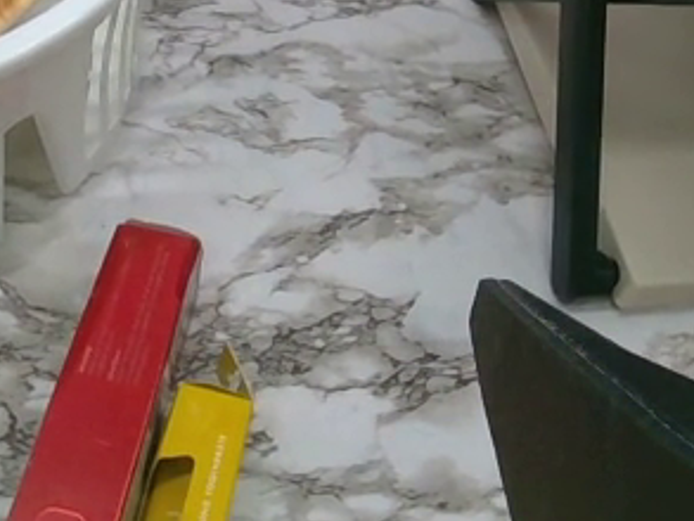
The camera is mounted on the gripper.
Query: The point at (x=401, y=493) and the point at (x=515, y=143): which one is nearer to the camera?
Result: The point at (x=401, y=493)
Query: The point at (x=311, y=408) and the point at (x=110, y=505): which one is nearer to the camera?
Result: The point at (x=110, y=505)
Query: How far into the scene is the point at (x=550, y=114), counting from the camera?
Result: 21.3 inches
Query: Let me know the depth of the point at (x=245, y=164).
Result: 19.6 inches
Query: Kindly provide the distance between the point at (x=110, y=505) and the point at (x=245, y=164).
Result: 8.3 inches
